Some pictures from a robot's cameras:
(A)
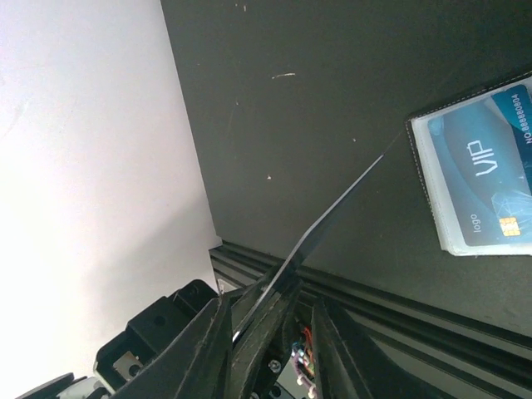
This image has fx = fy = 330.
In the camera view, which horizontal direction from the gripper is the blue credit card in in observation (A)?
right
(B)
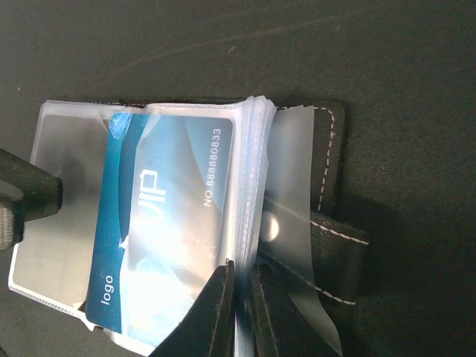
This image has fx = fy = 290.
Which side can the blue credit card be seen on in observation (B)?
left
